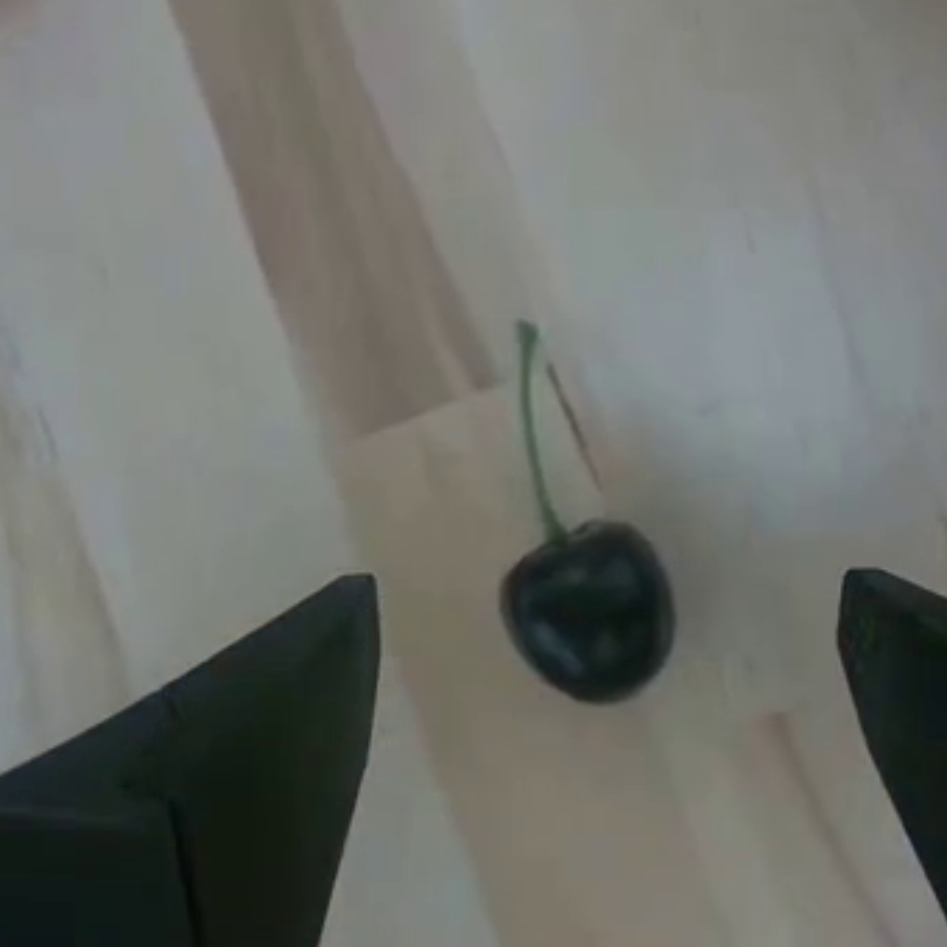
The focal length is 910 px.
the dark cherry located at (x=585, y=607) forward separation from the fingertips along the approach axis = 16 mm
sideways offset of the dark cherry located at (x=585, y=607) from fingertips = left: 2 mm
